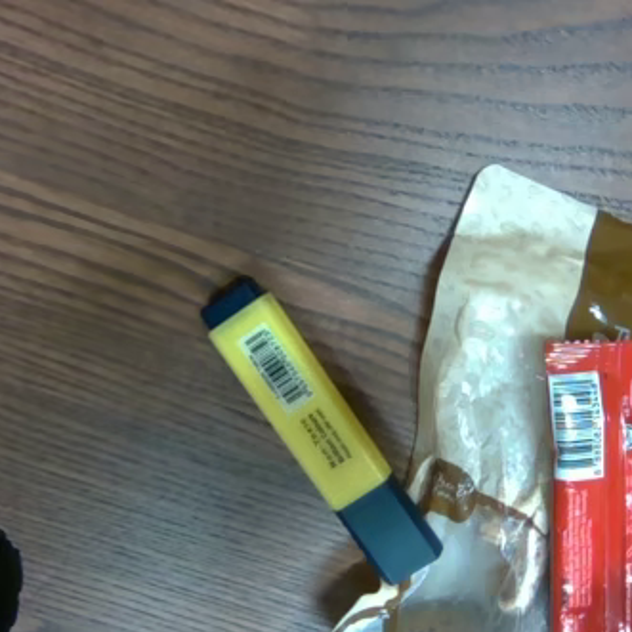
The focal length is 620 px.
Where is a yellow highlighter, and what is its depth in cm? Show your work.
Position in the image: (256, 337)
Edge pixels: (222, 290), (419, 567)
Size in pixels = √((419 − 222)² + (567 − 290)²) = 340 px
Physical size ≈ 11.6 cm
Depth = focal length × physical size / size in pixels = 620 × 11.6 / 340 = 21.2 cm
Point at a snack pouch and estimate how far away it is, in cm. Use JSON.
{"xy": [558, 273], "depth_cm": 20.2}
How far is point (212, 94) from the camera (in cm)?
20.3
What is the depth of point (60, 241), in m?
0.212
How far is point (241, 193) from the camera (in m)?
0.210
